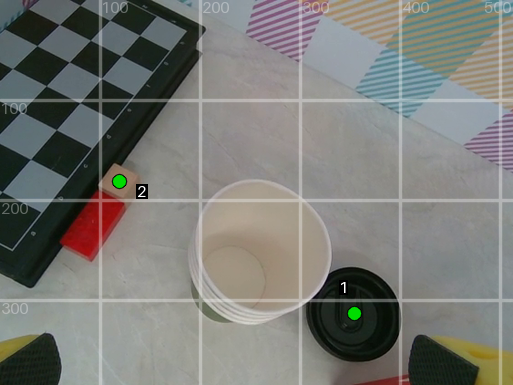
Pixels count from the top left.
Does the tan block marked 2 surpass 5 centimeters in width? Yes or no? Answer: no
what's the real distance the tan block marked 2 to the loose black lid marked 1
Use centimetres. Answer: They're about 27.2 centimeters apart.
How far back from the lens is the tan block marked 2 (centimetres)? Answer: Estimated at 35.7 centimeters.
